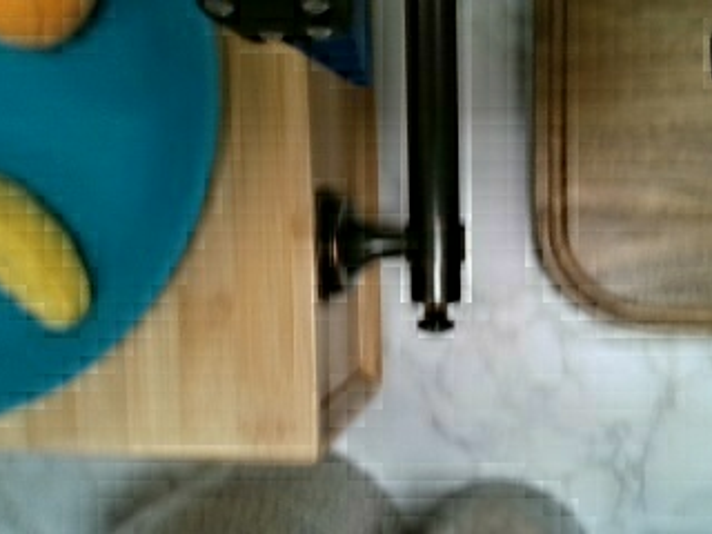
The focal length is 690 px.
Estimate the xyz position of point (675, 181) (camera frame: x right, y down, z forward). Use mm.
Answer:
(155, -42, 325)

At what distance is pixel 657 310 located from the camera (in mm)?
330

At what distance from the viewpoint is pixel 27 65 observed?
0.27 m

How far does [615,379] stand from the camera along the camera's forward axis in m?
0.35

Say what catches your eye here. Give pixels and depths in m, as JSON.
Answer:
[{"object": "handle", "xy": [434, 156], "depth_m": 0.279}, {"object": "tray", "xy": [699, 167], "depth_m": 0.322}]

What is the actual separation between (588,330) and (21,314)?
0.26 metres

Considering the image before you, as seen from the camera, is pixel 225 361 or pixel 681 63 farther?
pixel 681 63

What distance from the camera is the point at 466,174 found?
0.36 m

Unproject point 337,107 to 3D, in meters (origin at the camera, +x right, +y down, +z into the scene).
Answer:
(-0.009, -0.074, 0.319)

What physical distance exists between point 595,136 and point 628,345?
0.11 meters

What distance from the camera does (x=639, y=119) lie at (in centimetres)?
32.8

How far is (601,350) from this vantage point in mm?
353

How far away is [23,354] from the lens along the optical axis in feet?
0.87

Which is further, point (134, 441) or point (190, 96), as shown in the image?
point (134, 441)

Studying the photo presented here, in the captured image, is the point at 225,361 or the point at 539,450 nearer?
the point at 225,361

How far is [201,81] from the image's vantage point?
236 millimetres

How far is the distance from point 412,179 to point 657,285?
0.14m

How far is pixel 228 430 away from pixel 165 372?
0.03m
